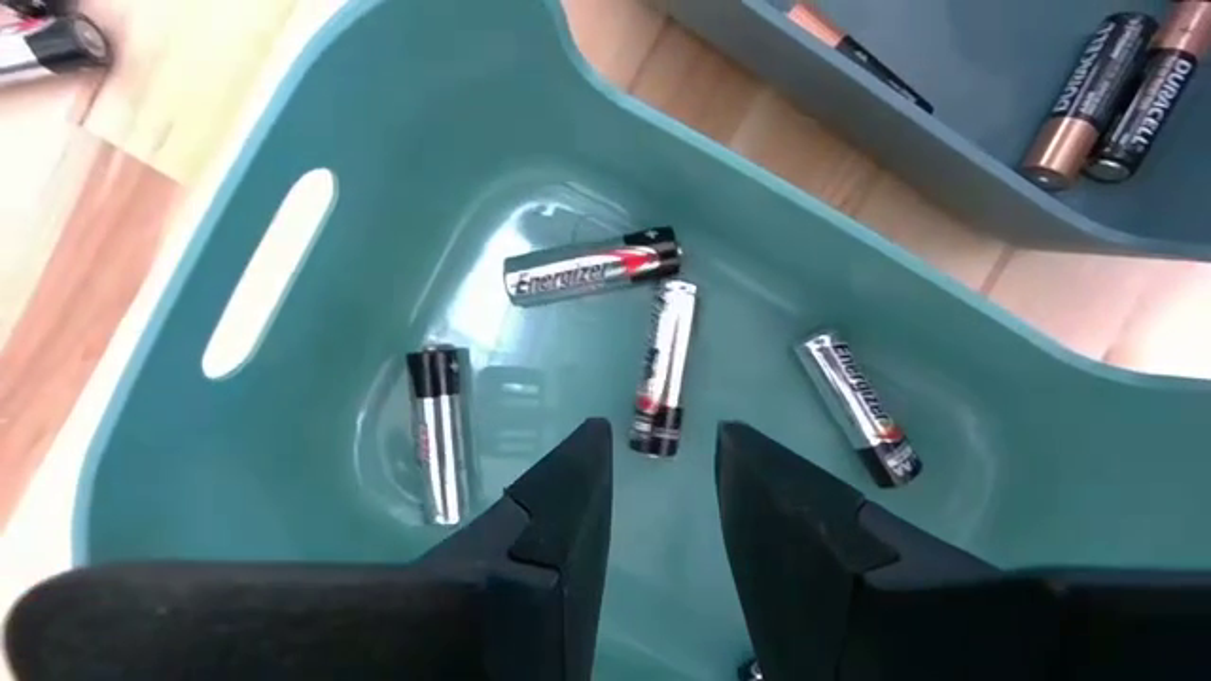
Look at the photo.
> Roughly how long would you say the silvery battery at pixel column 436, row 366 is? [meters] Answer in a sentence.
I'd put the silvery battery at pixel column 436, row 366 at 0.051 metres.
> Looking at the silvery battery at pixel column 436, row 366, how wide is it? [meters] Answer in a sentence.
I'd say 0.013 metres.
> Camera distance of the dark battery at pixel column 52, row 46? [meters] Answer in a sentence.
It's 0.167 metres away.
